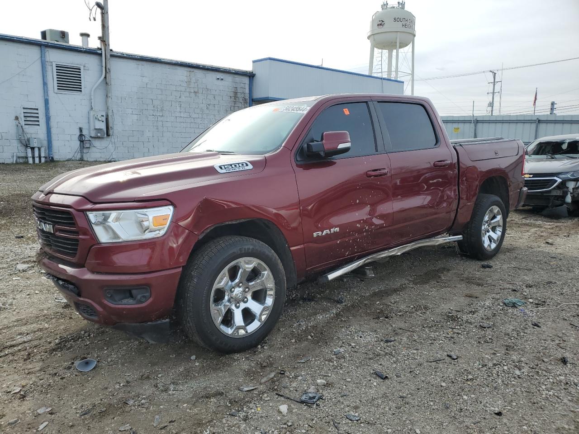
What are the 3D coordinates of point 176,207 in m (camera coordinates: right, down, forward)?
(-0.73, -0.06, 2.83)

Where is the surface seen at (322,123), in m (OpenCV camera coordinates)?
(0.29, -0.82, 3.86)

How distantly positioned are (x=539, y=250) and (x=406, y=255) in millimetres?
2039

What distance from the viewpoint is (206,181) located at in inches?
119

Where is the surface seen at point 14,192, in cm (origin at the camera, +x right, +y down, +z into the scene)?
(-617, -55, 983)

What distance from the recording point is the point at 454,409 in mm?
2557

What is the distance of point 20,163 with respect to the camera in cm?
1544

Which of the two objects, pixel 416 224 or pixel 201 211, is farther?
pixel 416 224

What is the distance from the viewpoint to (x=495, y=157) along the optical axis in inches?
217

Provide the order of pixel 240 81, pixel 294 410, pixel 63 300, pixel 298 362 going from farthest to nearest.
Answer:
pixel 240 81 > pixel 63 300 > pixel 298 362 > pixel 294 410

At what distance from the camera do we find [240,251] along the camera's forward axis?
3.06m

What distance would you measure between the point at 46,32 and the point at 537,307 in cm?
1931

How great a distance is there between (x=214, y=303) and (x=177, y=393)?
62 cm

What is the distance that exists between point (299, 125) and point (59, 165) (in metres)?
14.1

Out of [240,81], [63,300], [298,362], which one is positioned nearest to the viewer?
[298,362]

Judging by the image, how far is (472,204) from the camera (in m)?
5.26

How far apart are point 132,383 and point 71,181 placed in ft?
4.81

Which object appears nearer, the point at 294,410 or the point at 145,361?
the point at 294,410

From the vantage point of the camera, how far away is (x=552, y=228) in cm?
803

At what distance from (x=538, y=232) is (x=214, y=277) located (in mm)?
6765

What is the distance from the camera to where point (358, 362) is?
122 inches

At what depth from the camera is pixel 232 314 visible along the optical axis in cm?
315

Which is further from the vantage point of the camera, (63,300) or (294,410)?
(63,300)
